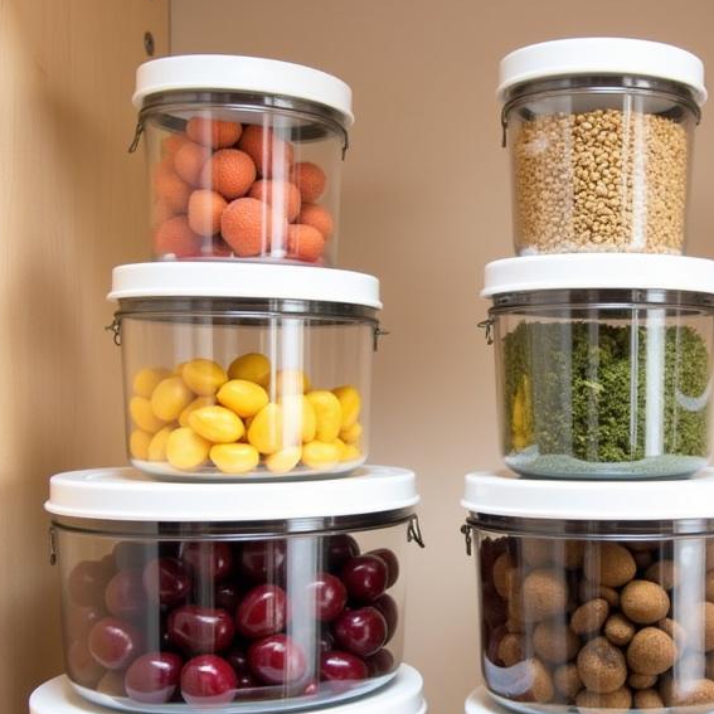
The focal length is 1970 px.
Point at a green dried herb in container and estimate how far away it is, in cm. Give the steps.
Position in the image: (606, 399)
Edge pixels: (503, 397), (709, 402)
Span in the image = sqrt((709 - 503)**2 + (402 - 397)**2) = 206 px
Physical span ~ 9.5 cm
Distance = focal length * physical span / span in the image = 1970 * 9.5 / 206 = 90.8 cm
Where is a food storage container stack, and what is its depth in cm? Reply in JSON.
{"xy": [616, 555], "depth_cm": 88.7}
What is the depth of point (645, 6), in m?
1.09
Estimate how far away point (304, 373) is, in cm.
91.9
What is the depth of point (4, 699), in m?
0.93
